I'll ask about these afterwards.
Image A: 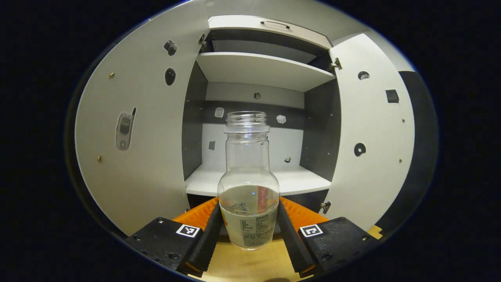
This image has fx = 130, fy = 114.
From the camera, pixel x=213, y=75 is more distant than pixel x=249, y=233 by 0.33 m.
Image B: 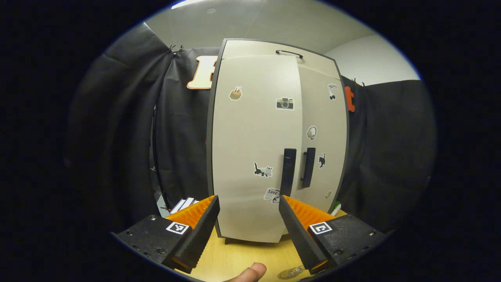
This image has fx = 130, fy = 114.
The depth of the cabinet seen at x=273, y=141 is 0.30 m.
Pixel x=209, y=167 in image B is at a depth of 0.35 m.
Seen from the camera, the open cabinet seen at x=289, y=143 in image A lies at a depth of 0.56 m.
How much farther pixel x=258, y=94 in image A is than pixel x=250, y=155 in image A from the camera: 0.42 m.
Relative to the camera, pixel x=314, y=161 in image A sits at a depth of 0.46 m.
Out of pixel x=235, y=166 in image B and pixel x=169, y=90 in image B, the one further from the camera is pixel x=169, y=90 in image B.
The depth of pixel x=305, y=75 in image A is 0.36 m.
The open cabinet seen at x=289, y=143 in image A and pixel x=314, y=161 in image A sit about 0.15 m from each other.
